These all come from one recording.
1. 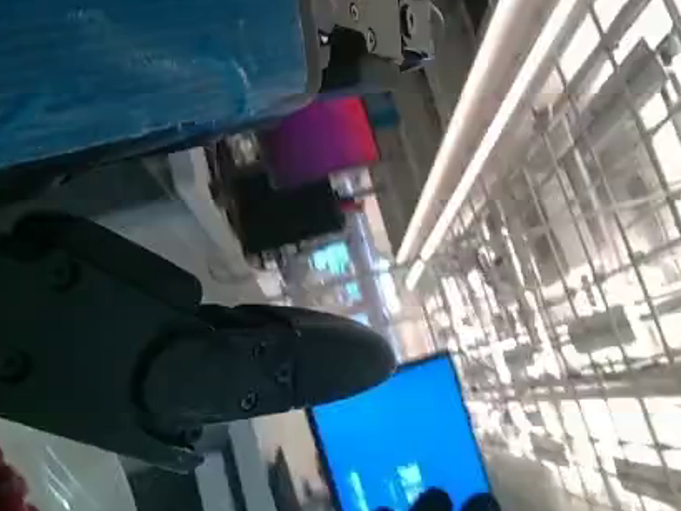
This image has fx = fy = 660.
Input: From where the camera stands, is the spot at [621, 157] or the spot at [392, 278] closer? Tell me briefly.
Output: Should be the spot at [621, 157].
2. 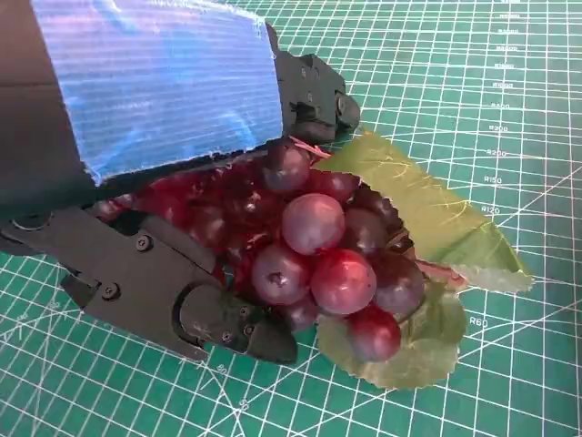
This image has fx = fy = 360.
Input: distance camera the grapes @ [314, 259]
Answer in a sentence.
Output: Its depth is about 0.11 meters.
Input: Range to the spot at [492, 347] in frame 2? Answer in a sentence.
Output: It's about 0.13 meters away.
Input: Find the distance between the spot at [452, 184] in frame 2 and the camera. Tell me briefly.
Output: About 0.17 meters.
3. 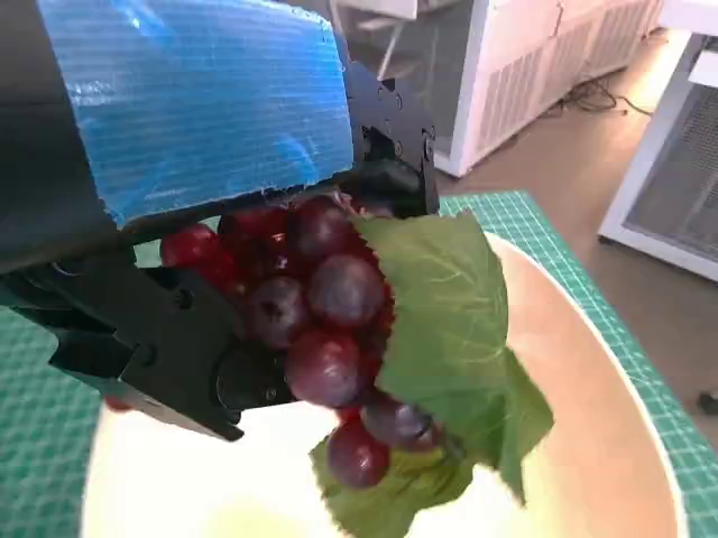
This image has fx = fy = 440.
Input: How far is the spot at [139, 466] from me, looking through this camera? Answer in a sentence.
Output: The spot at [139, 466] sits about 0.19 meters away.
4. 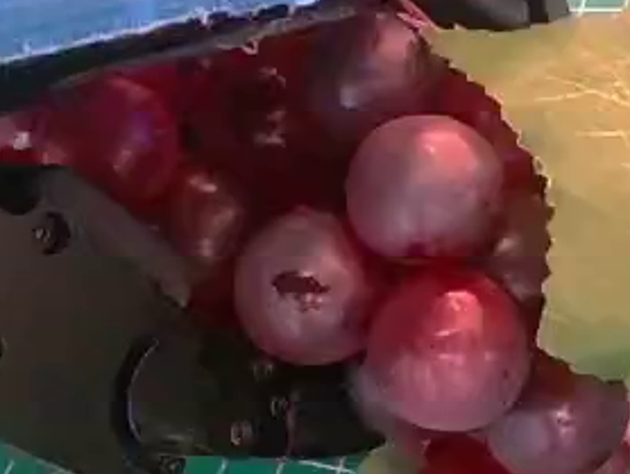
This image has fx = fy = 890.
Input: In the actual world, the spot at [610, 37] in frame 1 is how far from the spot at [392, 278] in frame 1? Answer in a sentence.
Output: The distance is about 2.73 meters.
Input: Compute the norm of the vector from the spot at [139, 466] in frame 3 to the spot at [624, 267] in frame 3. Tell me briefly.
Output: Roughly 1.80 meters.
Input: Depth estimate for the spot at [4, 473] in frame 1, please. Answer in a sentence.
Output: It's 0.30 meters away.
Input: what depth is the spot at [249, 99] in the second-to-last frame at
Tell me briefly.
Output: Approximately 0.06 meters.
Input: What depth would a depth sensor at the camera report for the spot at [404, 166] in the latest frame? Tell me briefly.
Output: Estimated at 0.10 meters.
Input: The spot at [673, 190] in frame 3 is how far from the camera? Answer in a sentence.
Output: That's 1.46 meters.
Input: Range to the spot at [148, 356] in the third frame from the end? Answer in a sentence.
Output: I'd say 0.15 meters.
